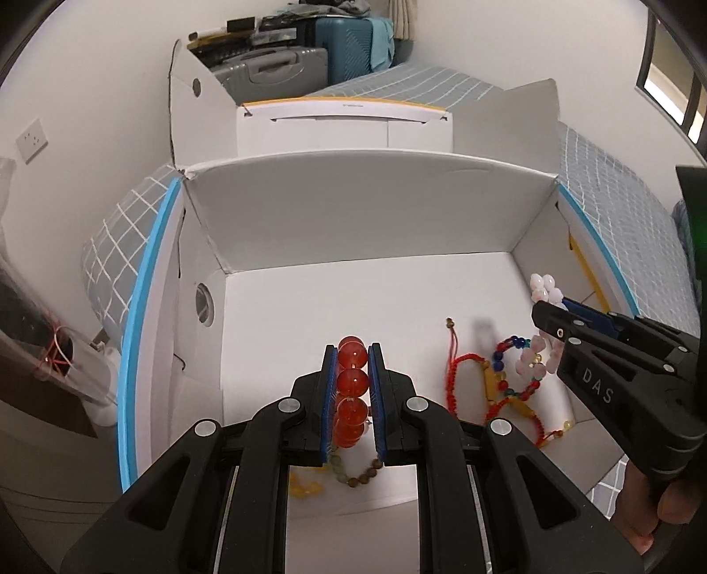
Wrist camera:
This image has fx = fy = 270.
Q1. How much farther from the viewer is the spot at <545, 239> than the spot at <157, 236>, in cm?
A1. 11.3 cm

Q2. farther from camera: the spot at <484, 455> or the spot at <515, 282>?
A2. the spot at <515, 282>

Q3. How far does the camera sit from the spot at <569, 349>, in cm?
A3. 8.8 cm

Q4. Would the spot at <472, 442> be more than 10 cm from the camera in this shot?
A4. no

